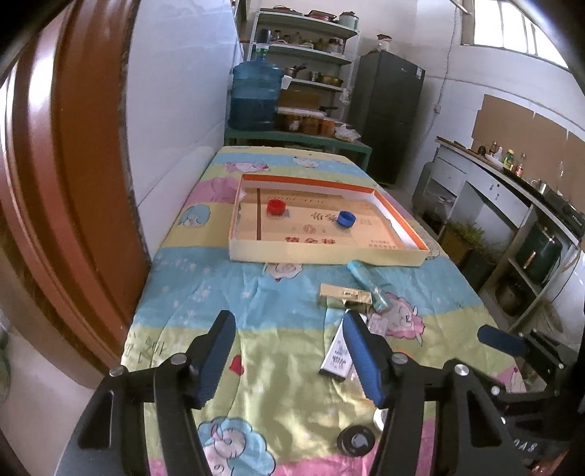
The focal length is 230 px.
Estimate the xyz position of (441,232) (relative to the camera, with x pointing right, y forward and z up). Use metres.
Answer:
(1.045, 1.280, 0.154)

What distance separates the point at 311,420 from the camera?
0.469 feet

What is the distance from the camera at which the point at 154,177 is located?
24.0 cm

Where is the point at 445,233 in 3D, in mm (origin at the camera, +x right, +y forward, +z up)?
(1040, 1227, 144)

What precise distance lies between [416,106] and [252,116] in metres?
1.852

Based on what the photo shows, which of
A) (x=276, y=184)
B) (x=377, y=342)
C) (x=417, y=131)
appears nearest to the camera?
(x=377, y=342)

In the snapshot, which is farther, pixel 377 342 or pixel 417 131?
pixel 417 131

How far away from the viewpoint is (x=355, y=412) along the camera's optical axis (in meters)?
0.150

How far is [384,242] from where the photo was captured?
0.356 metres

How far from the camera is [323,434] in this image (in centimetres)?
13.4

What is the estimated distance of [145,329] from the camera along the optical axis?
17.8 cm

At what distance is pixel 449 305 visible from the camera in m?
0.262

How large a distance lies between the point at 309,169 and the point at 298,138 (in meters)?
0.563

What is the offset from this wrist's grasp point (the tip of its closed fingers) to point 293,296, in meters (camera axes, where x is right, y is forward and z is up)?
(0.005, 0.113, -0.010)

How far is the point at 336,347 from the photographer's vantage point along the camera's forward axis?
0.628 feet

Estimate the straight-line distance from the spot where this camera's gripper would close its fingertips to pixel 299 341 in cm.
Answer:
8.6

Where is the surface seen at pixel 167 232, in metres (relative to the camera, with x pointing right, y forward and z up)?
(-0.183, 0.301, 0.034)

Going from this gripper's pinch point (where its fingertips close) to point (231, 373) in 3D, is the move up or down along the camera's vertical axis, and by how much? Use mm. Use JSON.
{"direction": "down", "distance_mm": 65}

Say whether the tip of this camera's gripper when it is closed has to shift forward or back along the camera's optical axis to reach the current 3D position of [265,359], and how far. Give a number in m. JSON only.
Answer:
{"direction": "forward", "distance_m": 0.052}

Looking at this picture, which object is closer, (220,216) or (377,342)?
(377,342)

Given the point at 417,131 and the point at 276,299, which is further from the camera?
the point at 417,131

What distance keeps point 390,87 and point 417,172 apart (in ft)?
3.135

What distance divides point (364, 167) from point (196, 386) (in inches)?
52.67

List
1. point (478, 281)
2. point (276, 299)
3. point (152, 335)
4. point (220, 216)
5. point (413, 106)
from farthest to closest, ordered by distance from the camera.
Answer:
point (413, 106)
point (478, 281)
point (220, 216)
point (276, 299)
point (152, 335)

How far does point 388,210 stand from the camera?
42.2cm

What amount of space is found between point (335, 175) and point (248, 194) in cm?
30.6

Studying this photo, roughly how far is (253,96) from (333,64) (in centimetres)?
164.0
